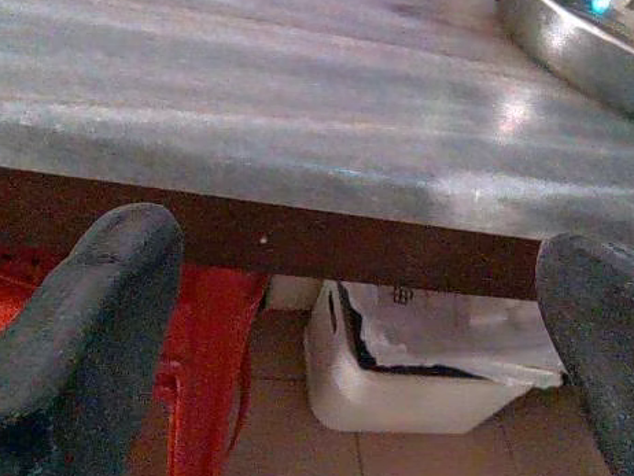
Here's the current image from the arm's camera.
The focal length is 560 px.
Of the pair the red stool near 207,349 and the spot at pixel 180,100, the one farther out is the red stool near 207,349.
Of the pair the white bin near 428,360 and the spot at pixel 299,225, the one farther out is the white bin near 428,360.
Of the pair the spot at pixel 176,402 and the spot at pixel 331,96, the one farther out is the spot at pixel 176,402.
Of the pair the spot at pixel 402,218 and the spot at pixel 142,287, the one farther out is the spot at pixel 402,218.
The 3D distance between the red stool near 207,349 and the white bin near 428,360 comes to 37.3 centimetres.
The z-distance from the camera to the spot at pixel 527,383 is 81.2 centimetres.
